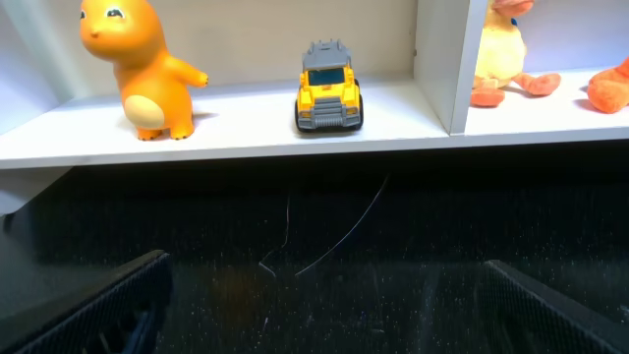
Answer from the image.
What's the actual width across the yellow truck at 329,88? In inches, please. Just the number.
2.1

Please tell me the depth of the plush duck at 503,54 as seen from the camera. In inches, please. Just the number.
12.5

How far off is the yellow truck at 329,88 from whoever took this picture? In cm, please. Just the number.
28.3

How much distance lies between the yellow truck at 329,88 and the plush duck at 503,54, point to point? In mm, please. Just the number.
186

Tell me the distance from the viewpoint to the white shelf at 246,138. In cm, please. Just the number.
32.0

